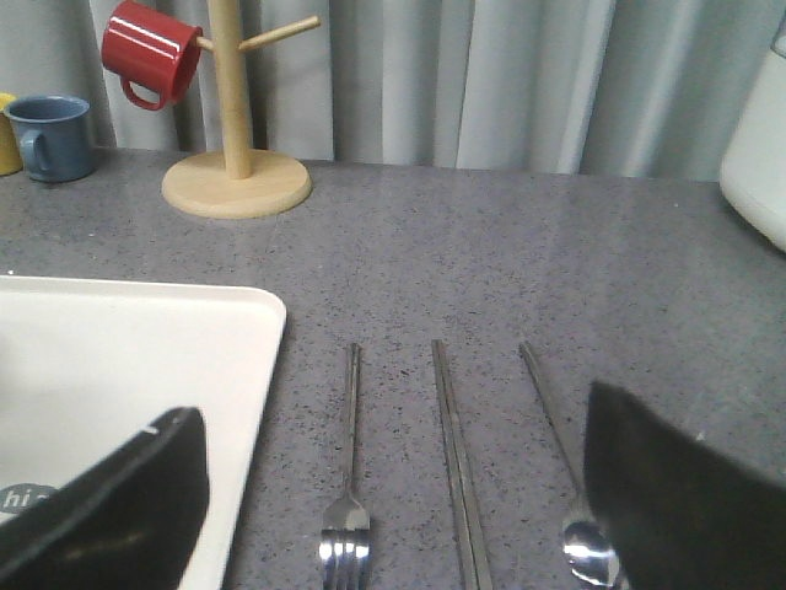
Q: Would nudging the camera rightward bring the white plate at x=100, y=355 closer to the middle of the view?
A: no
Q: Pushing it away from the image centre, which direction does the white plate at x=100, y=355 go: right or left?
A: left
